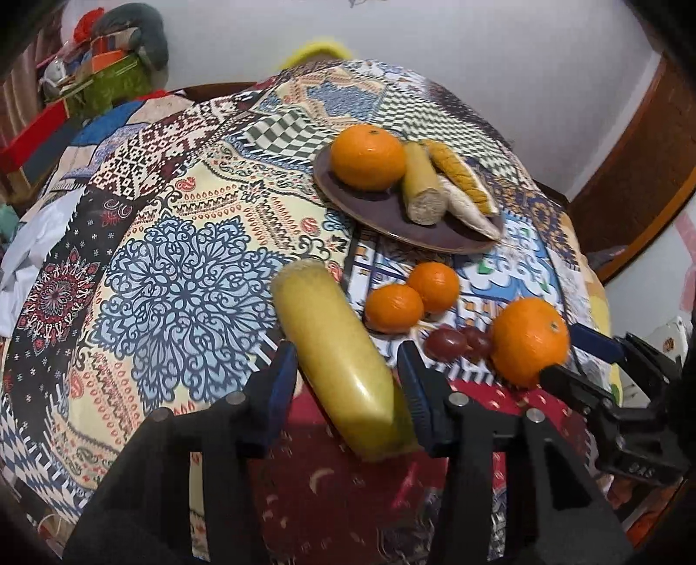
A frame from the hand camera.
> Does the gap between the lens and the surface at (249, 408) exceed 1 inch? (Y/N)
Y.
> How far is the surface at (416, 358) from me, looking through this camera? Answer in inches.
4.0
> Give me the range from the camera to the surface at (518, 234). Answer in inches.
9.6
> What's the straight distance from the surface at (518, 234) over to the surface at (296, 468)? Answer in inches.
11.3
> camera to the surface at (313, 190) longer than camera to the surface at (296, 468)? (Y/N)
Y.
